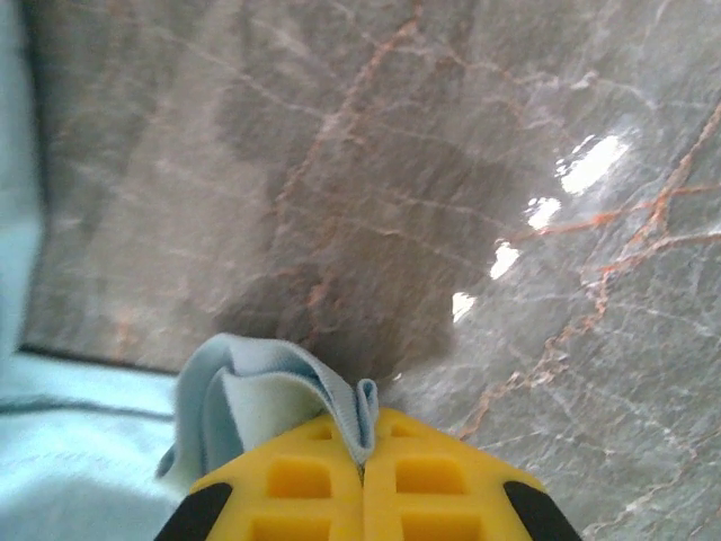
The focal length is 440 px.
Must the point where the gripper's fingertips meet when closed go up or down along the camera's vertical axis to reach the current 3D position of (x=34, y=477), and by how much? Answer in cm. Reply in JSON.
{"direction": "down", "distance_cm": 2.1}

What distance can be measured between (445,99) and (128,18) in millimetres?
54

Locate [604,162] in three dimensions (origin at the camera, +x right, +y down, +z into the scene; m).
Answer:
(0.043, -0.019, 0.079)

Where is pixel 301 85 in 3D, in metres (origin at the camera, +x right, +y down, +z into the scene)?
(-0.011, -0.031, 0.075)

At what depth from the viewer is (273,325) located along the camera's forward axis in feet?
0.32

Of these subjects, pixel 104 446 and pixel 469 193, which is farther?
pixel 104 446

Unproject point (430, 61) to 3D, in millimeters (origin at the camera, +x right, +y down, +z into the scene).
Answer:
(11, -34, 73)

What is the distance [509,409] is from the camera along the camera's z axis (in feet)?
0.34

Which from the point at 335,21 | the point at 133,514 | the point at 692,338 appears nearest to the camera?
the point at 335,21

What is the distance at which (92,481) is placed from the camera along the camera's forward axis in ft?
0.38

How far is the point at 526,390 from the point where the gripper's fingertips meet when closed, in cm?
3.9

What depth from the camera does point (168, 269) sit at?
9.1 centimetres

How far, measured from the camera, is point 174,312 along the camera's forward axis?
3.76 inches

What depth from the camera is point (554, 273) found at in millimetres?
89

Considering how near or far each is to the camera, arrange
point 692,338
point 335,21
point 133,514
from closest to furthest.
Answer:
1. point 335,21
2. point 692,338
3. point 133,514

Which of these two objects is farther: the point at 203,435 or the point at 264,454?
the point at 203,435

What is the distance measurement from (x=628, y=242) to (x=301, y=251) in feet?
0.21

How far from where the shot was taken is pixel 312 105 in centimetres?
7.6

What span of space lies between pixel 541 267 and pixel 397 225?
3.1 cm

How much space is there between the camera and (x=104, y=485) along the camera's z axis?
0.383 feet

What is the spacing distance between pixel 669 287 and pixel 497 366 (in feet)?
0.13

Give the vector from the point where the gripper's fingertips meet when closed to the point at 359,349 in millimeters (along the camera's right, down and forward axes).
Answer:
(-2, -17, 5)

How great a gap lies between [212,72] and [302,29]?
0.02 metres

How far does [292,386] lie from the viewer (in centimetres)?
8.7

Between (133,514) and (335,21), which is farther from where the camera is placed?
(133,514)

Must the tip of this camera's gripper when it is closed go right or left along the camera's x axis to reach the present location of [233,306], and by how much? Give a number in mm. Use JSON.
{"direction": "left", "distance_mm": 29}
